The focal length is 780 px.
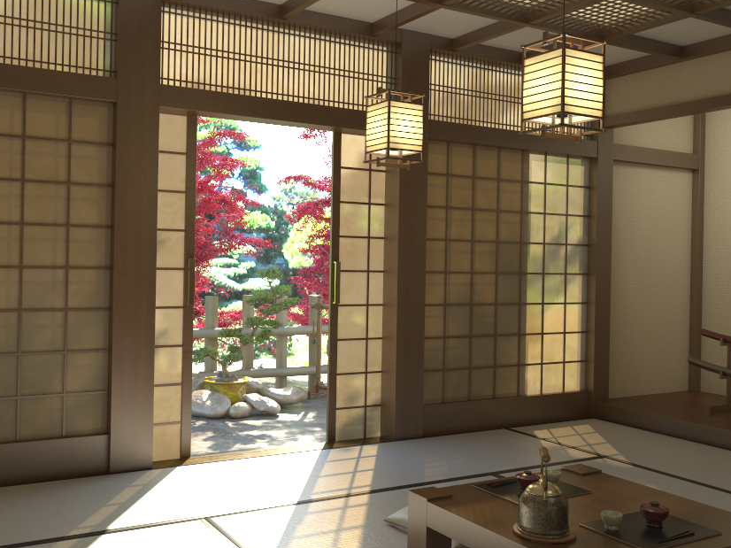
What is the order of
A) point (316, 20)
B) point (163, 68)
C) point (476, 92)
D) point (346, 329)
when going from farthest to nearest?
point (476, 92) → point (346, 329) → point (316, 20) → point (163, 68)

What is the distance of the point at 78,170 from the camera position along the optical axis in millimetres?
4595

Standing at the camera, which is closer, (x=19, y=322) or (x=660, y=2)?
(x=19, y=322)

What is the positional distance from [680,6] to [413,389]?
3.11 m

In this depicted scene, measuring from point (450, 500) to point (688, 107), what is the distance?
4.21 meters

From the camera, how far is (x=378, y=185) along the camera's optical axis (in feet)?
19.2

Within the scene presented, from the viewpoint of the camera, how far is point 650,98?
6.42 meters

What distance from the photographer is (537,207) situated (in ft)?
21.5

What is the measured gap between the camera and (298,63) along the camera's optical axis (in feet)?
17.6

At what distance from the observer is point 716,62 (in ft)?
19.5

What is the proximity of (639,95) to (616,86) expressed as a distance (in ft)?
0.86

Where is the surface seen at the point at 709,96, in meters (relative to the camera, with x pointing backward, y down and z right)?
(-5.98, -1.34, 2.58)

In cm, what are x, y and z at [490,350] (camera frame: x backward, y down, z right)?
(-632, 61, 100)

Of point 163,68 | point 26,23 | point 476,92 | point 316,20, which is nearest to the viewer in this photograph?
point 26,23

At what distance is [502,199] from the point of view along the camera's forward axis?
20.8 ft

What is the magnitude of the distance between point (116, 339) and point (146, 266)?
0.48m

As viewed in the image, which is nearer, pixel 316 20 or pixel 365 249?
pixel 316 20

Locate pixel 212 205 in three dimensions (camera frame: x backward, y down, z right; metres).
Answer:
(-8.55, -0.75, -1.68)

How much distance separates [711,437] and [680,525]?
3269mm

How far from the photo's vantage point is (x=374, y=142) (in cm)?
403

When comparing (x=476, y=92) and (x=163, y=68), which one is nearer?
(x=163, y=68)

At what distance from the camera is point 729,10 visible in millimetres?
5218

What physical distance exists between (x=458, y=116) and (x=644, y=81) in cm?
163
